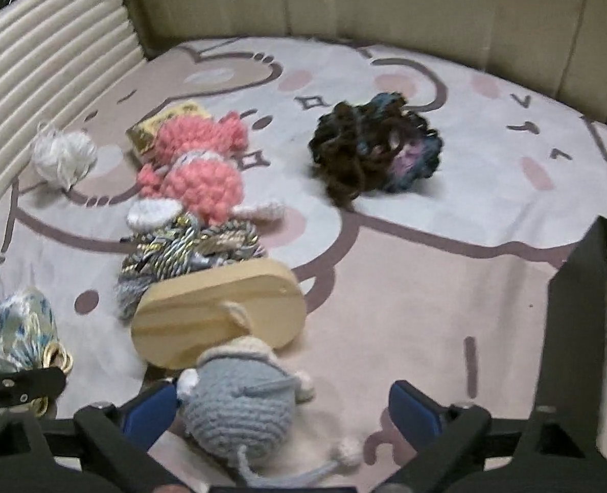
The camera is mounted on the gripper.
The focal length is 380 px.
**How far is the spot at pixel (581, 118) from me, looking through this camera (mm)?**
Around 331 mm.

**Quick one: depth of the grey crochet mouse located at (242, 408) (mm)?**
About 139 mm from the camera.

**Check which of the oval wooden spool located at (222, 316) and the spot at pixel (144, 80) is farther from the camera.**
The spot at pixel (144, 80) sits farther back.

**Which is the more distant of the black box located at (580, 321) and the spot at pixel (497, 148)?**
The spot at pixel (497, 148) lies farther out.

**The spot at pixel (262, 252) — depth (mm)?**
244 mm.

**How far from the oval wooden spool located at (222, 316) is the black box located at (580, 321) (mm)?**
approx 185 mm

